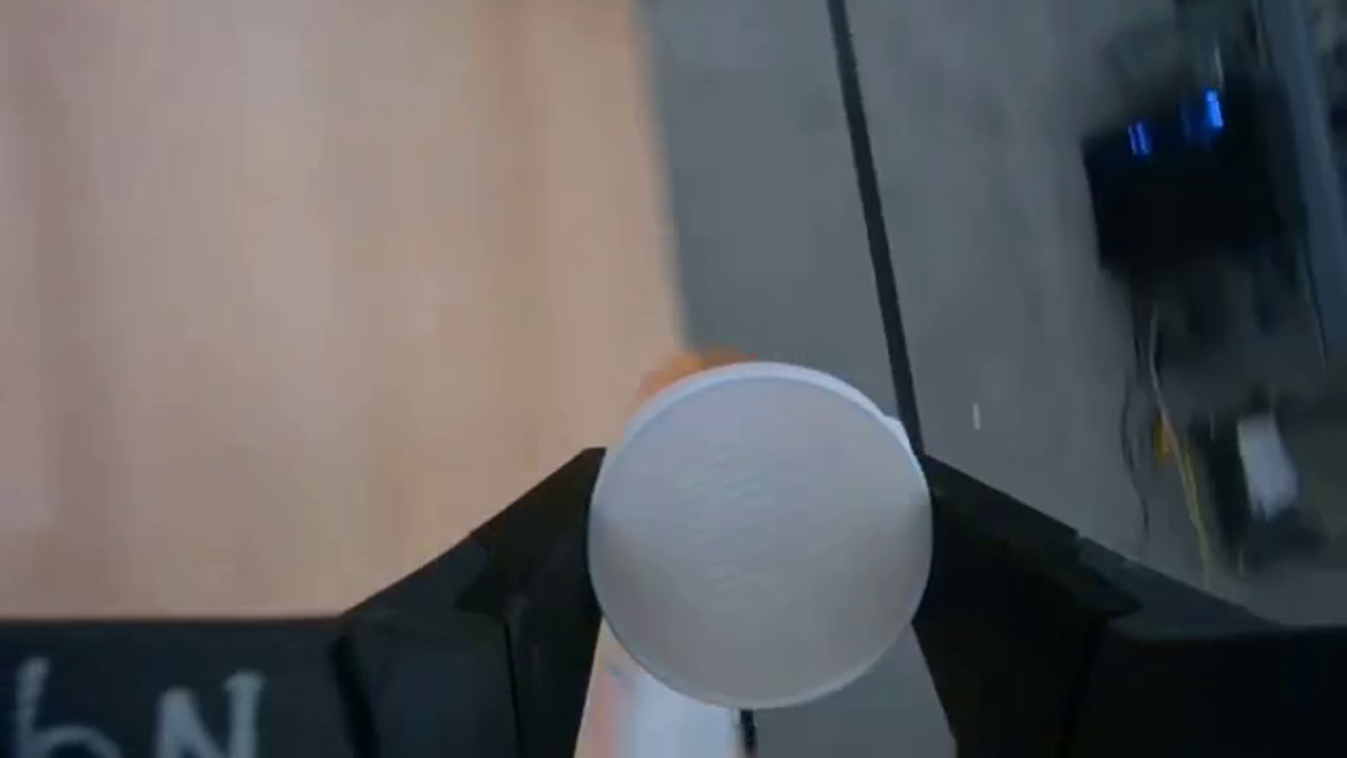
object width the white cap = 4 centimeters
